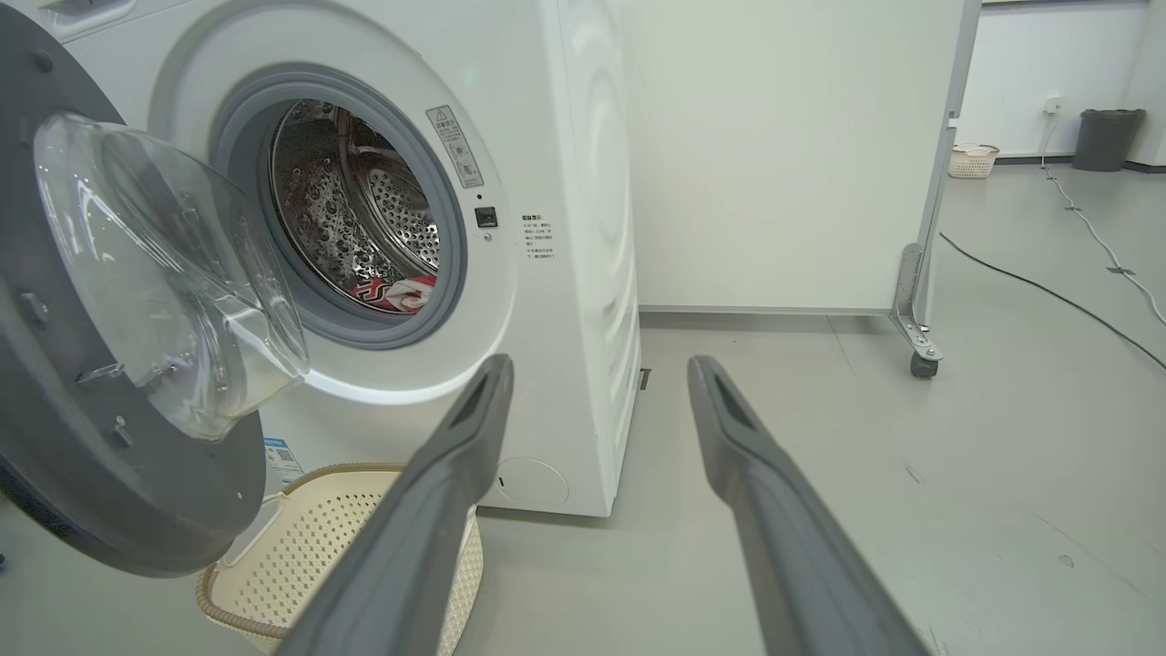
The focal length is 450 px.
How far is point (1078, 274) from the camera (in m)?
1.179
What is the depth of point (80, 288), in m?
0.255
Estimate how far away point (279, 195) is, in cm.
58.7
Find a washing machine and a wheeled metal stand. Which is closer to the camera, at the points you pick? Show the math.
Washing machine: at (403, 128), depth ≈ 42.7 cm
Wheeled metal stand: at (925, 358), depth ≈ 84.7 cm
Depths: 42.7 < 84.7
Answer: washing machine
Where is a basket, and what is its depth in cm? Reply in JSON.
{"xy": [257, 586], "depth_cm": 52.7}
